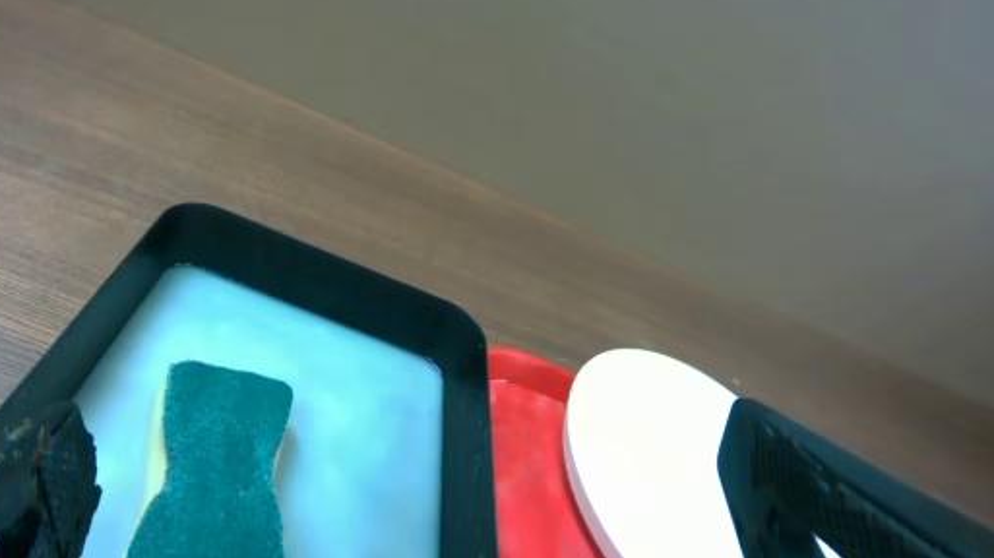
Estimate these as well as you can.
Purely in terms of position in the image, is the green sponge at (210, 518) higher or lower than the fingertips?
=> lower
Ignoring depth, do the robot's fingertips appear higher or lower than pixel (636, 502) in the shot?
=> higher
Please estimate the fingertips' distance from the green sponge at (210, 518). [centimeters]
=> approx 16.2 centimeters
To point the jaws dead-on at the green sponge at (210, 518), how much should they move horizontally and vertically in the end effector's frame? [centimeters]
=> left 6.9 centimeters, then down 12.2 centimeters
